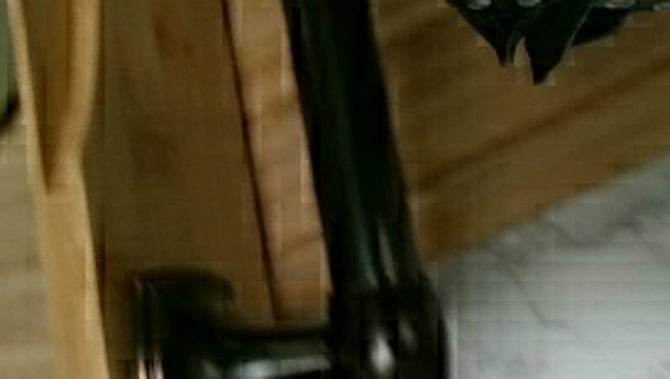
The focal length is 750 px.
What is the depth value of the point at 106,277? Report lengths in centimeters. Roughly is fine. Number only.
16
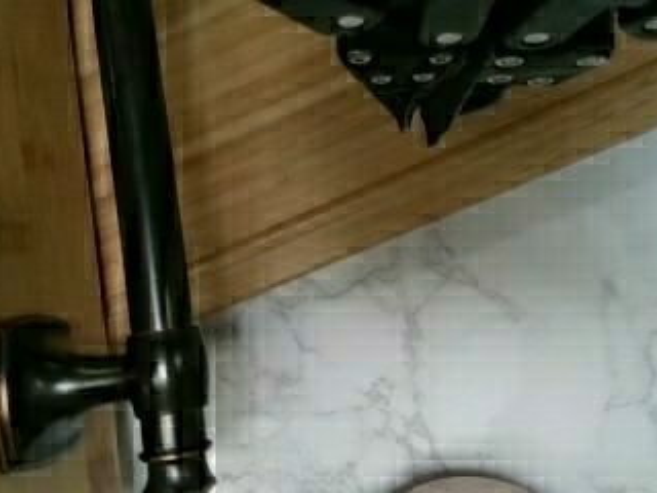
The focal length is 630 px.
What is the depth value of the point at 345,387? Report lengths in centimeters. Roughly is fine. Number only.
29
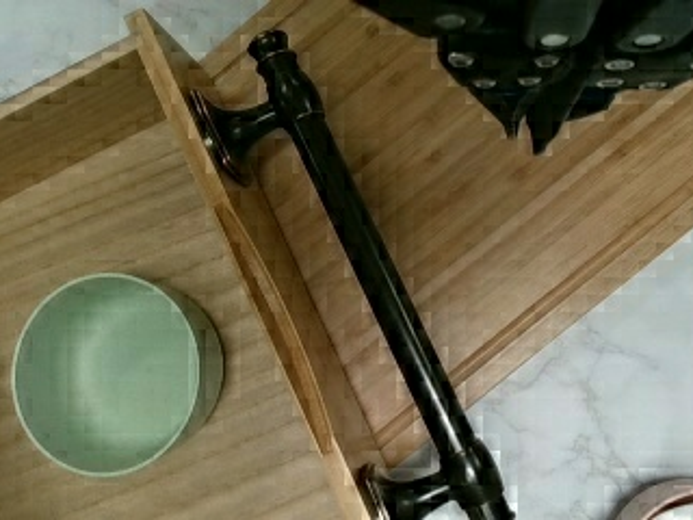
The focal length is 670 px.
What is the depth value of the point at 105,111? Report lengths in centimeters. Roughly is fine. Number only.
42
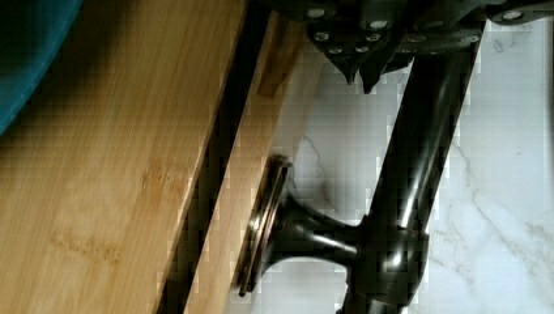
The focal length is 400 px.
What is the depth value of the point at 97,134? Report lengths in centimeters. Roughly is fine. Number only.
12
